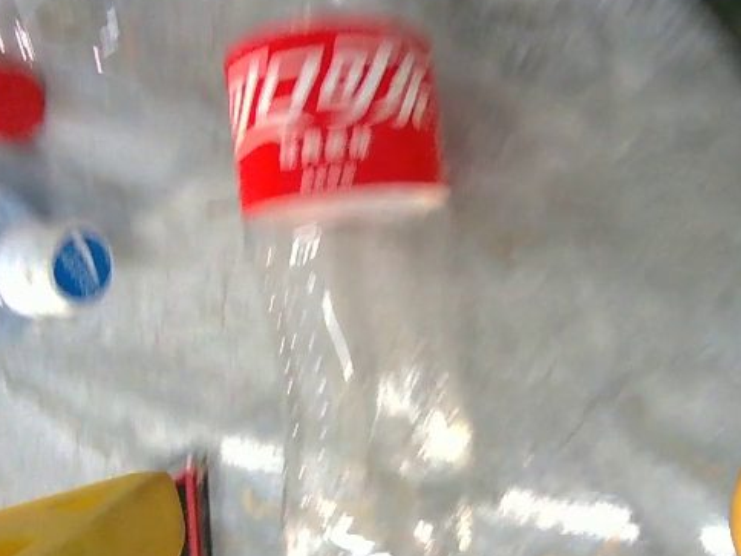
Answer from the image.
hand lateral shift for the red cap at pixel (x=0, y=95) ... left: 6.6 inches
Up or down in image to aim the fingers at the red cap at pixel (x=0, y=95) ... up
